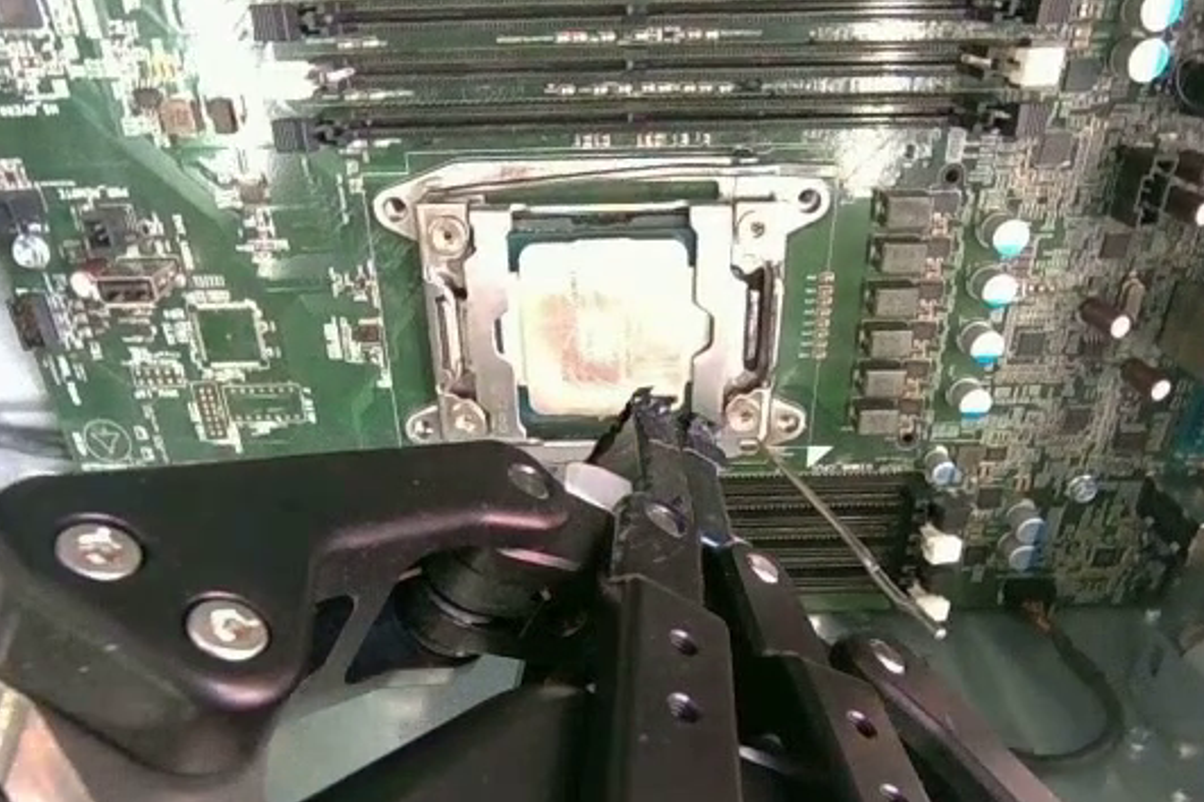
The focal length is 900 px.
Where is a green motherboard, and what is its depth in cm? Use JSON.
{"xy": [883, 216], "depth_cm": 20.0}
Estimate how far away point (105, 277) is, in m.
0.200
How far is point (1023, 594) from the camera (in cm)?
26.0
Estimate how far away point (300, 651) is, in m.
0.072
